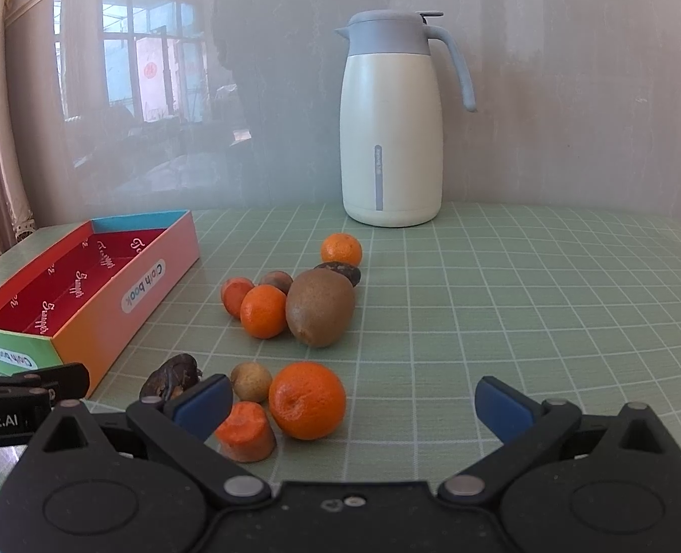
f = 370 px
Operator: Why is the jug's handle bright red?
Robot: It isn't red; the jug's handle is a greyish blue.
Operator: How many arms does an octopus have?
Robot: Eight arms
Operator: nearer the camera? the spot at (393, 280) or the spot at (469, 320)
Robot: the spot at (469, 320)
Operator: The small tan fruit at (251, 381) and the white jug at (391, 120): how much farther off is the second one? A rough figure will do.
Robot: 7 inches
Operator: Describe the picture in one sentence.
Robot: A black gripper with blue pads faces a green grid-patterned table holding assorted fruit, an open colorful box and a tall white jug against a shiny wall.
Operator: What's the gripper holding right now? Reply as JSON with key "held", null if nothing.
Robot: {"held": null}
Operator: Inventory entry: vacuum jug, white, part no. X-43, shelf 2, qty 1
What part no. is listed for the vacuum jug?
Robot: The vacuum jug's part no. is X-43.
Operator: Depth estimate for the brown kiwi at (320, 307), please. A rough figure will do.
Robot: 9 inches
